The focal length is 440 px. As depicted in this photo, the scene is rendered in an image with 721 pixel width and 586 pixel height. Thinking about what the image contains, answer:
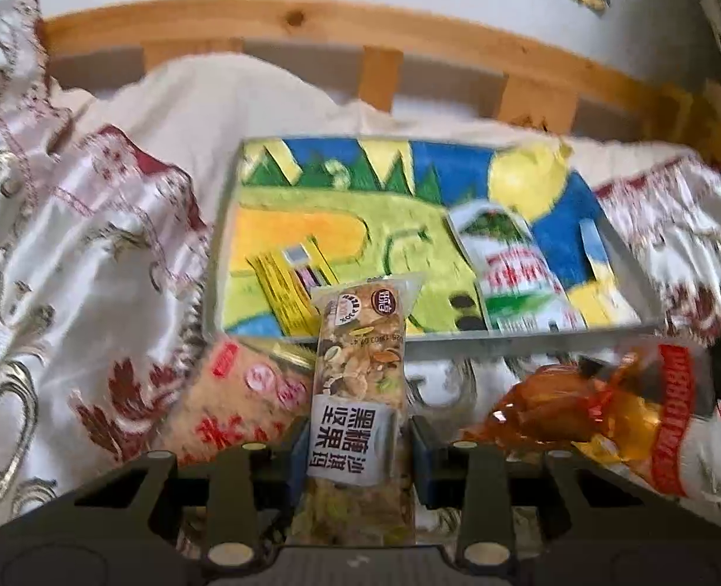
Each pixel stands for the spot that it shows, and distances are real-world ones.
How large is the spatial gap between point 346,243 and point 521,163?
237 millimetres

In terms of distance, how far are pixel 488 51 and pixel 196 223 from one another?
402 millimetres

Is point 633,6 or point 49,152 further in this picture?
point 633,6

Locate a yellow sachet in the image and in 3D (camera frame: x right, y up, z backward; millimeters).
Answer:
[285,283], at (-54, 7, -310)

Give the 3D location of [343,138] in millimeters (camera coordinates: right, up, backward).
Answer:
(-17, 161, -433)

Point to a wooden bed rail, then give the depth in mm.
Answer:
(416, 39), 455 mm

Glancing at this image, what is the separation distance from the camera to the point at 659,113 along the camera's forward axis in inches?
21.05

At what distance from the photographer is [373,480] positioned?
5.14 inches

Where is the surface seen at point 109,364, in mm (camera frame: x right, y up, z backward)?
(-147, -40, -222)

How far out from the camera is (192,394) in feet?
0.693

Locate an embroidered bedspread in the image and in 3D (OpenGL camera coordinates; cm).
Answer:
(33,242), at (-23.5, 4.1, -24.8)

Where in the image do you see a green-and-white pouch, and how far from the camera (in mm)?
(509, 266), 334 mm

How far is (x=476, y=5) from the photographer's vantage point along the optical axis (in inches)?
19.08

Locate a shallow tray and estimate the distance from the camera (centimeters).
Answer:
(630, 273), 34.4 centimeters

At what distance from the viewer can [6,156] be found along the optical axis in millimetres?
265

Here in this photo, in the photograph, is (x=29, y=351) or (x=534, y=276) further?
(x=534, y=276)

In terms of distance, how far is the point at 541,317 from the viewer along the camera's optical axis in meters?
0.308

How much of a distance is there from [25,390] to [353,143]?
371 mm

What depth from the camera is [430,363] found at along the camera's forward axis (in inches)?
11.39

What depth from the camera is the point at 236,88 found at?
16.28 inches

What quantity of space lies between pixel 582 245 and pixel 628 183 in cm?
16.2

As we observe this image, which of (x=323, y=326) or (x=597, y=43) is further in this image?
(x=597, y=43)
